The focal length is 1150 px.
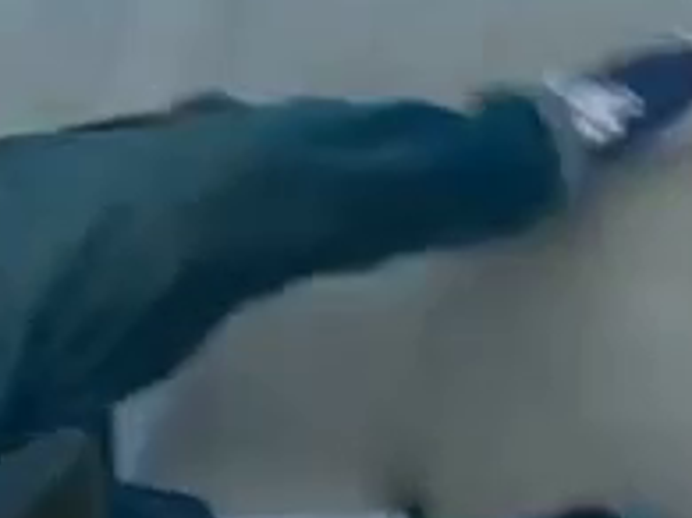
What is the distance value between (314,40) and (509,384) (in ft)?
1.618

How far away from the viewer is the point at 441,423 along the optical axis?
4.100 feet

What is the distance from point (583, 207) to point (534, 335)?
14.5 cm

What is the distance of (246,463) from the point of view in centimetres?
134.3

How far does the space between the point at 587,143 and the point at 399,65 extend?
0.948ft

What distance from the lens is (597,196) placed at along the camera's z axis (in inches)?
47.70

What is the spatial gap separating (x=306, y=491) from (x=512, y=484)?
0.797 feet

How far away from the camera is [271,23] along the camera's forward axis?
1447mm

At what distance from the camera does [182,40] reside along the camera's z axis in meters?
1.506

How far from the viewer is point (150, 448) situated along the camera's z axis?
140.8cm

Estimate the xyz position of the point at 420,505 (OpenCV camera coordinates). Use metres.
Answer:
(0.082, 0.268, 1.245)

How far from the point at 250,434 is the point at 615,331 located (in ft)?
1.459

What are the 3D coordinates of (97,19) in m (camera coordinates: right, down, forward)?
(-0.338, -0.326, 1.579)

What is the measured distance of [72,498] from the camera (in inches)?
3.67

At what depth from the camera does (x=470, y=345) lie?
124.8 centimetres

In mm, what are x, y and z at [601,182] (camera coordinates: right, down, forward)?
(270, -80, 1212)

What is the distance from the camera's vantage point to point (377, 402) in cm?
128.4
